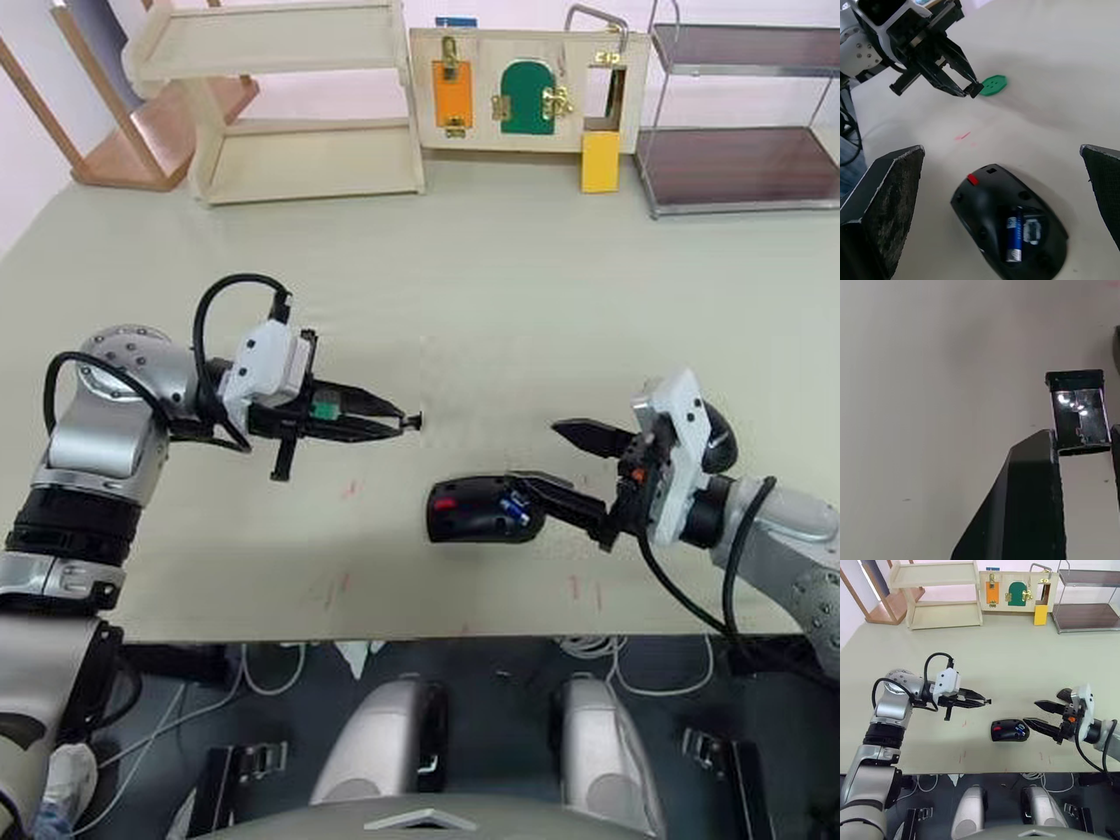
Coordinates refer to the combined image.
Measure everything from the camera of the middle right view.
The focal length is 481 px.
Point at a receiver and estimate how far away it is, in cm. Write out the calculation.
Location: (1080, 412)
Edge pixels: (1053, 414), (1105, 408)
Apparent size = √((1105 − 1053)² + (414 − 408)²) = 52 px
Actual size ≈ 1.2 cm
Distance from the camera = focal length × actual size ÷ apparent size = 481 × 1.2 ÷ 52 = 11.1 cm
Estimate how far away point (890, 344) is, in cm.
26.7
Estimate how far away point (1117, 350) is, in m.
0.23
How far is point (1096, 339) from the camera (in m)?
0.24
